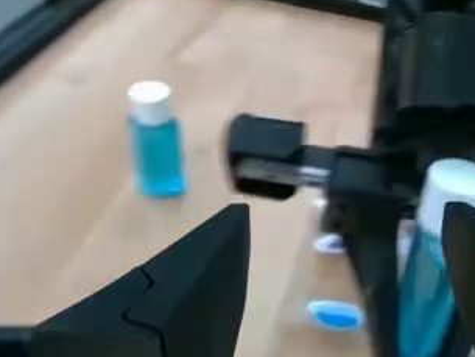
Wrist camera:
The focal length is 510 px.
required jaw opening for the blue bottle located at (156, 133) (centimeters): 3.3
sensor-to-white cap located at (460, 181) distance (centimeters): 16.5
real distance the white cap located at (460, 181) to the blue bottle located at (156, 133) (centimeters): 21.9
measured depth of the blue bottle located at (156, 133) (centimeters): 32.8
